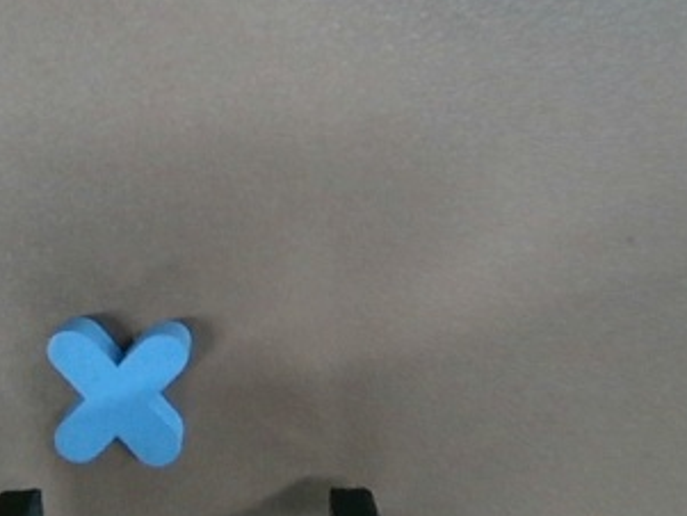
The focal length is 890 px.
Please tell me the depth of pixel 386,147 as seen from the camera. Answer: 15 cm
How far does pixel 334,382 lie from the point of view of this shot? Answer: 16 cm
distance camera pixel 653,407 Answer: 17 cm
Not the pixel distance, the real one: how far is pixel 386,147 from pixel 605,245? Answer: 4 cm
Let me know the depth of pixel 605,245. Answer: 16 cm
